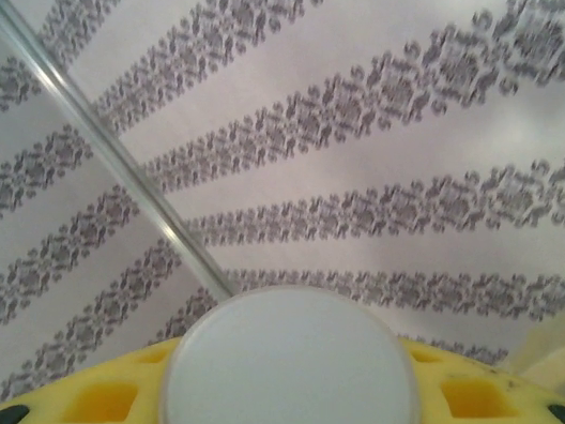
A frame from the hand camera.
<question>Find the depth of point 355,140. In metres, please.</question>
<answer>around 0.451 metres</answer>
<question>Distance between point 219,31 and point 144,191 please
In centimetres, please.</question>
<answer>around 43.3 centimetres</answer>
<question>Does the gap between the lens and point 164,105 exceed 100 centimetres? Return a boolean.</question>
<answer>false</answer>
